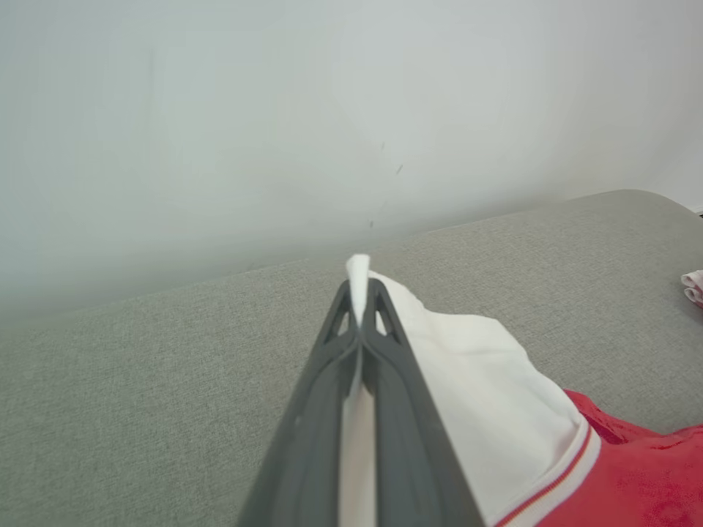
The pale wall at (180, 110) is how far from the camera? (Unit: cm) Answer in a sentence.
Answer: The camera sees the pale wall at (180, 110) at a depth of 30.6 centimetres.
point (86, 509) further than 10 centimetres from cam
Answer: yep
Please report the distance between the lens and point (635, 404). (Unit: cm) Answer in a sentence.
Answer: The camera depth at point (635, 404) is 23.8 centimetres.
Is point (356, 56) less than 15 centimetres out from the lens?
Answer: nope
depth check: point (326, 266) vs point (207, 215), which is farther
Answer in a sentence.
Answer: Of point (326, 266) and point (207, 215), the more remote from the camera is point (207, 215).
What's the camera depth reading for point (85, 88)? (Unit: cm) Answer in a sentence.
Answer: The range from the camera to point (85, 88) is 26.8 centimetres.
